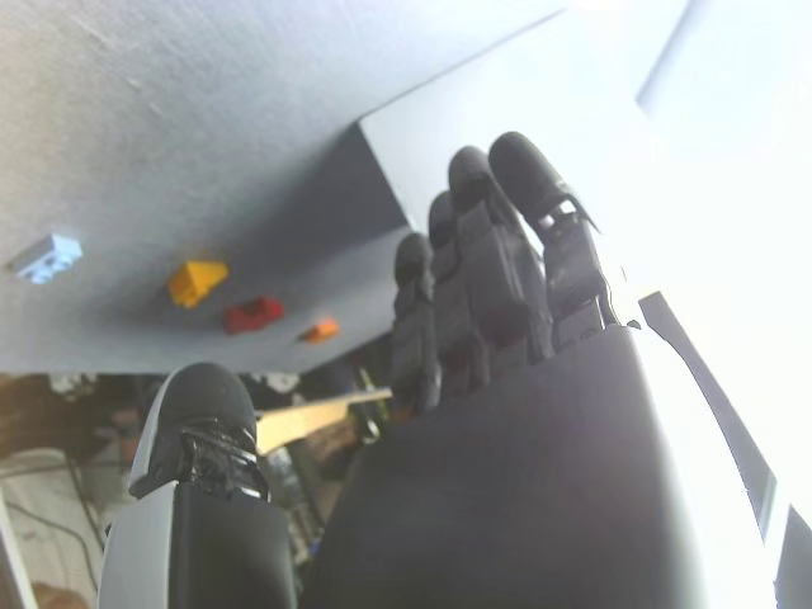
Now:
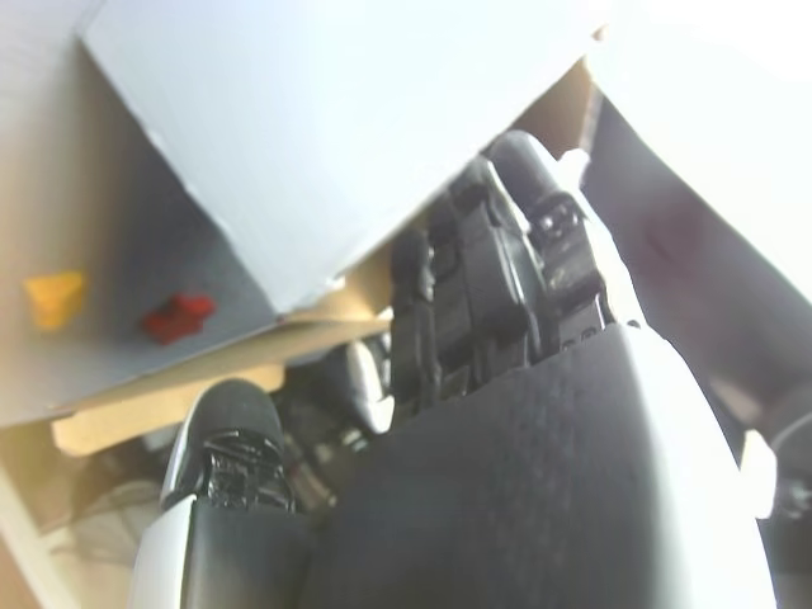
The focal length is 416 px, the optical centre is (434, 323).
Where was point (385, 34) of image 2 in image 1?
[596, 213]
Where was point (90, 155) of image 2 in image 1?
[299, 190]
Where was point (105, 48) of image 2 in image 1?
[381, 142]
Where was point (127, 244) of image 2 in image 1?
[267, 252]
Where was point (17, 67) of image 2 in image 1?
[308, 130]
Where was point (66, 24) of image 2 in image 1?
[354, 114]
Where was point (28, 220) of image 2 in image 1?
[227, 222]
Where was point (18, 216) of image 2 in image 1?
[224, 218]
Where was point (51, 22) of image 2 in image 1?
[348, 110]
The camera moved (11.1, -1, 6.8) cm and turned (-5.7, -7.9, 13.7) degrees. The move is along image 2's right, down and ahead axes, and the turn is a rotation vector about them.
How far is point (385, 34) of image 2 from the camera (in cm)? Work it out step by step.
Match in image 1: (596, 213)
Lens distortion: small
Corrected for the turn = (596, 213) rotated by (5.7, 7.9, -13.7) degrees = (633, 112)
Disparity in x = 633 - 385 = 248 px
Pixels from centre = 633 - 434 = 199 px
Depth = (focal length × move right - pixels from centre × move ahead) / disparity = (416 × 11.1 - 199 × 6.8) / 248 = (4617.6 - 1353.2) / 248 = 3264.4 / 248 = 13.2 cm
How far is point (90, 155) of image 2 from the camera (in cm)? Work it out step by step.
Match in image 1: (299, 190)
Lens distortion: small
Corrected for the turn = (299, 190) rotated by (5.7, 7.9, -13.7) degrees = (324, 179)
Disparity in x = 324 - 90 = 234 px
Pixels from centre = 324 - 434 = -110 px
Depth = (focal length × move right - pixels from centre × move ahead) / disparity = (416 × 11.1 - (-110) × 6.8) / 234 = (4617.6 - (-748)) / 234 = 5365.6 / 234 = 22.9 cm
